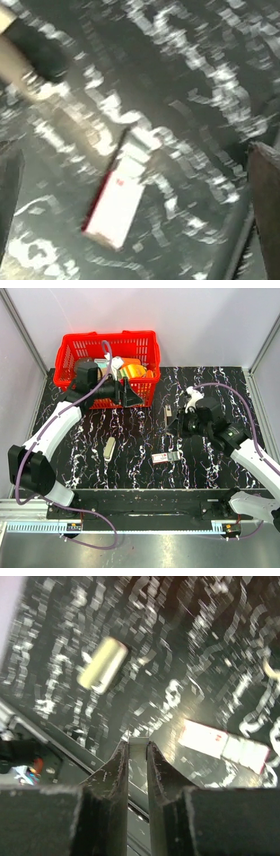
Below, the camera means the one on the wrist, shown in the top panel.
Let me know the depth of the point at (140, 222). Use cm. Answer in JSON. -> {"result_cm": 46.9}
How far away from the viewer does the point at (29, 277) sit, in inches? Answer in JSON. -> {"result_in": 15.6}
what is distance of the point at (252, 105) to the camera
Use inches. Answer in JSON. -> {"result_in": 23.8}
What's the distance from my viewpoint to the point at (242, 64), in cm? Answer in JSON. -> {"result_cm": 61.2}
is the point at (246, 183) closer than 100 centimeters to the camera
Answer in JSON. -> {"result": true}
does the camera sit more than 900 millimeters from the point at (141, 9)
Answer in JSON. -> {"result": false}
